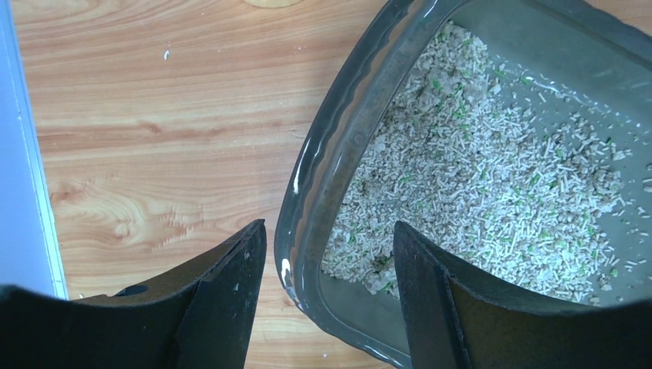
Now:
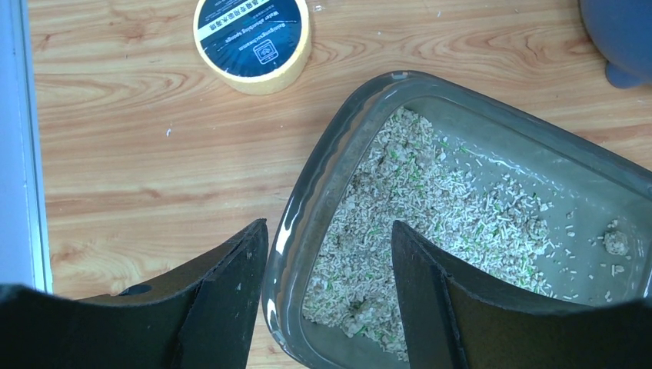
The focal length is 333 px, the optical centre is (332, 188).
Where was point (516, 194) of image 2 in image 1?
[585, 139]
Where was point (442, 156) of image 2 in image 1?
[496, 89]
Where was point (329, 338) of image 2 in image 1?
[349, 294]
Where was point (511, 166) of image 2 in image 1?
[584, 102]
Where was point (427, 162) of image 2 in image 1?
[476, 96]
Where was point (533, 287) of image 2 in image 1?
[591, 250]
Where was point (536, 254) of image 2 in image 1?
[600, 212]
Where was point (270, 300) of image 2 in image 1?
[284, 258]
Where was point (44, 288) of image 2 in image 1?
[47, 228]
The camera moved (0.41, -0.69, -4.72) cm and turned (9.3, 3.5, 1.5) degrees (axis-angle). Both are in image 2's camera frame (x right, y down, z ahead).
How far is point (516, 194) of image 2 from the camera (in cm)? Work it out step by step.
Same point in image 1: (585, 139)
Lens distortion: small
Without the rotation = (585, 139) rotated by (-9.3, -3.5, -1.5) degrees = (551, 188)
Shift in x = 551 − 516 = 35 px
Pixels from centre = 551 − 332 = 219 px
Depth = (focal length × move right − pixels from centre × move ahead) / shift = (333 × 0.41 − 219 × (-4.72)) / 35 = (136.53 − (-1033.68)) / 35 = 1170.21 / 35 = 33.4 cm
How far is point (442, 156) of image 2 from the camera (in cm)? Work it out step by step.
Same point in image 1: (496, 89)
Lens distortion: small
Without the rotation = (496, 89) rotated by (-9.3, -3.5, -1.5) degrees = (465, 144)
Shift in x = 465 − 442 = 23 px
Pixels from centre = 465 − 332 = 133 px
Depth = (focal length × move right − pixels from centre × move ahead) / shift = (333 × 0.41 − 133 × (-4.72)) / 23 = (136.53 − (-627.76)) / 23 = 764.29 / 23 = 33.2 cm
